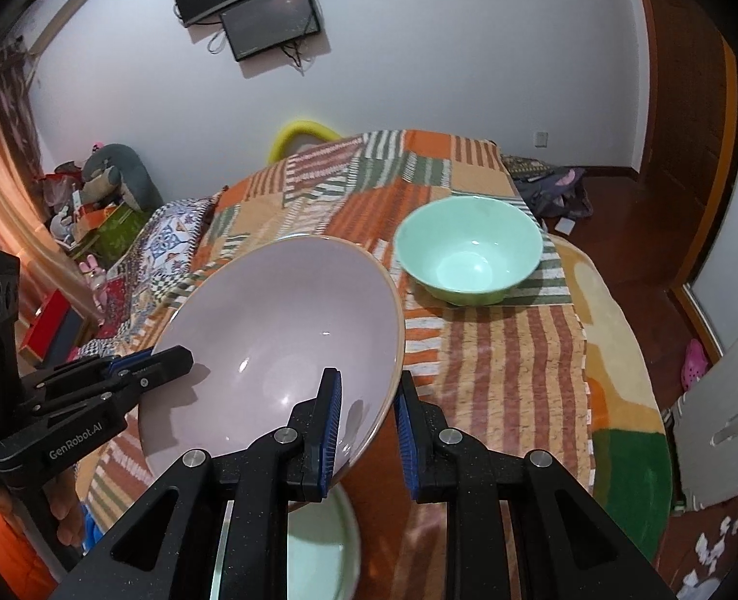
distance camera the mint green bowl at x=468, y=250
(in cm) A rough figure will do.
about 32 cm
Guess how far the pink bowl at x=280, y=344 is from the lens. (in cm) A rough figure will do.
about 18 cm
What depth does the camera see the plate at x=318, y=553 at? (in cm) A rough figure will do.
about 14 cm
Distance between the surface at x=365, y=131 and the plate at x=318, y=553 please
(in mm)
about 1513 mm
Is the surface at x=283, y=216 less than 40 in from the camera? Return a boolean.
true
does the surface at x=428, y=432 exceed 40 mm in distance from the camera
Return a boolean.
true
